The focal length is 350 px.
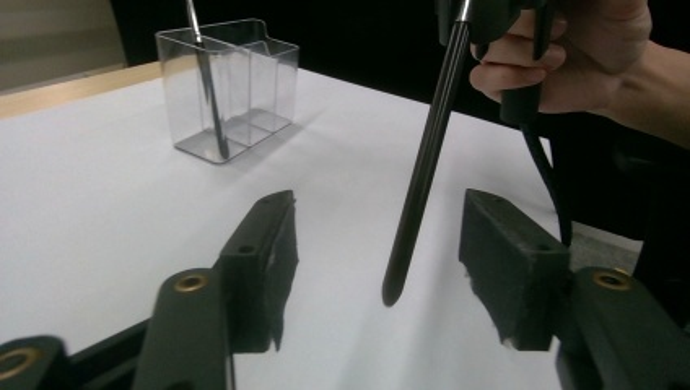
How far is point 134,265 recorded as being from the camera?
0.703 ft

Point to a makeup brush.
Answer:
(423, 168)

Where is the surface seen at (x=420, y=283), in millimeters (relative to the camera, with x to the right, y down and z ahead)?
(51, 60, 241)

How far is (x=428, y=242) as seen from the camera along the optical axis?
27.7 centimetres

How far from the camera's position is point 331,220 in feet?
0.919

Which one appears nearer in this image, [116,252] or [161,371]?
[161,371]

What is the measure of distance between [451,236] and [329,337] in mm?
140

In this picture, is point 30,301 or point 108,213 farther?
point 108,213

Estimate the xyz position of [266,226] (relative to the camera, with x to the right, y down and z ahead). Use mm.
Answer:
(-19, 8, 86)

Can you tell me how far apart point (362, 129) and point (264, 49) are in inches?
6.08

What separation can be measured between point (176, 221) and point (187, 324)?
0.691ft

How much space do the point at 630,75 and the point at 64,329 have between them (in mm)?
378

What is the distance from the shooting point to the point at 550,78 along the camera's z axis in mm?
242

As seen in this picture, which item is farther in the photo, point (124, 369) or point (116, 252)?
point (116, 252)

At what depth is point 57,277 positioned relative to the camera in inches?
7.86

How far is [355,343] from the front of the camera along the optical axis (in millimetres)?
197

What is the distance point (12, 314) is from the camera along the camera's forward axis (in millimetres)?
179

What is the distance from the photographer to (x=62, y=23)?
125.4 cm
